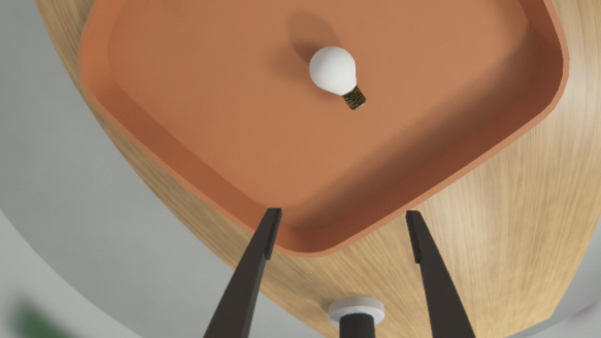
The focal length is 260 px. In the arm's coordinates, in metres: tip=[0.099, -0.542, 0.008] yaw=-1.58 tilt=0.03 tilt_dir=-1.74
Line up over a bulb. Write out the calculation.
Bulb: pixel (337, 74)
Where the gripper would land: (341, 128)
Gap right in the image ~ -0.002 m
Gap up in the image ~ 0.051 m
Image right, in the arm's axes = (cos(yaw), sin(yaw)) = (cos(-1.58), sin(-1.58)) = (-0.009, -1.000)
Image up, in the arm's axes = (-sin(yaw), cos(yaw)) = (1.000, -0.009)
Move = gap right * image right + gap up * image up = -0.002 * (-0.009, -1.000) + 0.051 * (1.000, -0.009) = (0.051, 0.002) m
Goal = tip + move = (0.099, -0.542) + (0.051, 0.002) = (0.150, -0.540) m
Distance to move = sqrt(0.051**2 + 0.002**2) = 0.051 m
Lined up before moving (within 0.02 m)? 0.051 >= 0.02, so no
